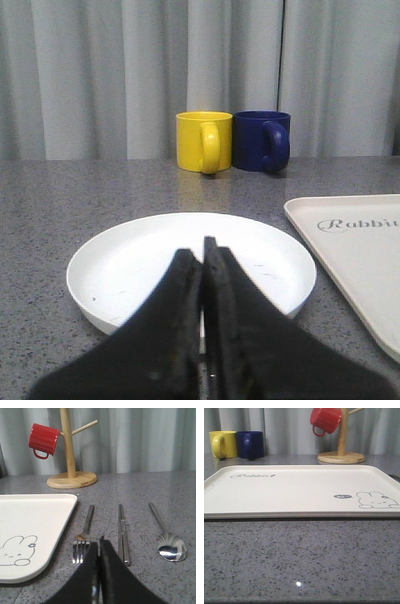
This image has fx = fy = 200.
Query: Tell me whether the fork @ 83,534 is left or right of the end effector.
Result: left
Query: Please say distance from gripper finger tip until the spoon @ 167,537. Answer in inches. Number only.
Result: 8.2
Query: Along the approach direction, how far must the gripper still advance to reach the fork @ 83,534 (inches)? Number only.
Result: 6.3
